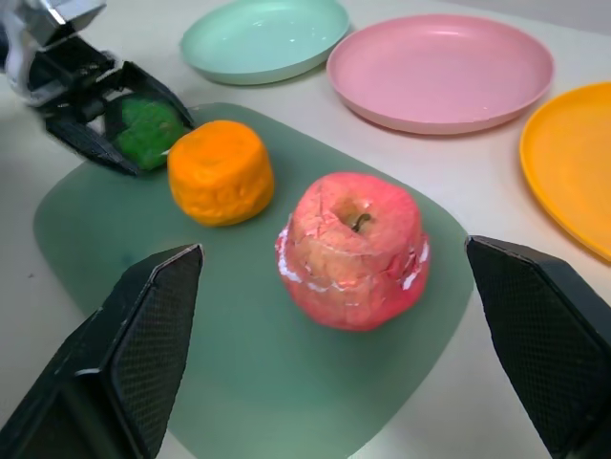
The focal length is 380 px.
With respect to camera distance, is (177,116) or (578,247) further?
(177,116)

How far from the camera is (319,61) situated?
1.269 feet

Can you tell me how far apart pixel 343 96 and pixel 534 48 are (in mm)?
178

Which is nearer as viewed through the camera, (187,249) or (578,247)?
(187,249)

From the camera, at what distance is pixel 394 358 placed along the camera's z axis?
0.19m

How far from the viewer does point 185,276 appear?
87mm

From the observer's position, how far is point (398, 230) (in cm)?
16.4

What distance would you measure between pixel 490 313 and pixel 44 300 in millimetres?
265

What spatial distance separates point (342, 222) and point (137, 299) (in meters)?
0.12

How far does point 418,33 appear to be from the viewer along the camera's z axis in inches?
15.71

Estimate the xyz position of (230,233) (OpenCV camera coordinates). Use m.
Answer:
(-0.048, 0.003, 0.262)

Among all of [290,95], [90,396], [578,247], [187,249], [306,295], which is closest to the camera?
[90,396]

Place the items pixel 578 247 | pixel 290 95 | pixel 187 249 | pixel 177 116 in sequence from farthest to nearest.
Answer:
pixel 290 95 → pixel 177 116 → pixel 578 247 → pixel 187 249

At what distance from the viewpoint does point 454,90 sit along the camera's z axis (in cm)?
33.3

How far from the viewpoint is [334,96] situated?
1.182ft

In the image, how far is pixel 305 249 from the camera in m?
0.17

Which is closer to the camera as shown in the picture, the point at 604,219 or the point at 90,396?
the point at 90,396

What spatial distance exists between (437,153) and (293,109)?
0.460 ft

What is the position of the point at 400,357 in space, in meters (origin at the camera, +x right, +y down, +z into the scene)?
(0.052, 0.066, 0.194)

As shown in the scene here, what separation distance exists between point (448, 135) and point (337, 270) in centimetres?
19.6

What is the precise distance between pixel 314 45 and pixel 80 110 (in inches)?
10.01

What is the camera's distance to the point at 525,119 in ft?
0.99

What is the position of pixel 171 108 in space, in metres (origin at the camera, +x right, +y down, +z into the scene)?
(-0.102, -0.095, 0.295)
